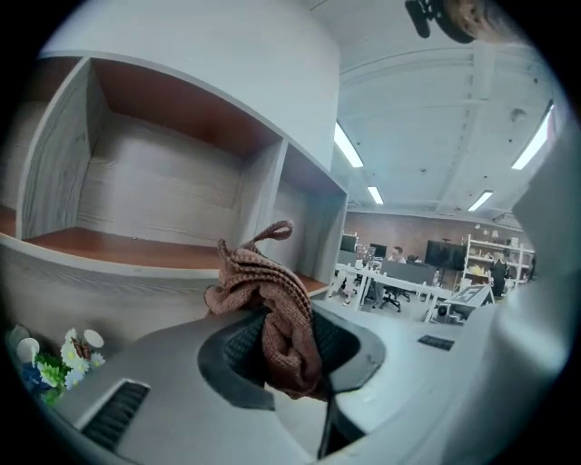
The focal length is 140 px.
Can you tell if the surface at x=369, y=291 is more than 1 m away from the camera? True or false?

true

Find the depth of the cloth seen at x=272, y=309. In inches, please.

approximately 3.3 in

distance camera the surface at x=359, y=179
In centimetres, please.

approximately 322.9 cm

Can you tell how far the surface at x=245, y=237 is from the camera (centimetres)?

approximately 21.6 cm

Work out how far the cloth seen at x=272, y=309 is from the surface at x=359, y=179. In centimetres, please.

approximately 390.5 cm

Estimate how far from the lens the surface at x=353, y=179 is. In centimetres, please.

approximately 330.7 cm

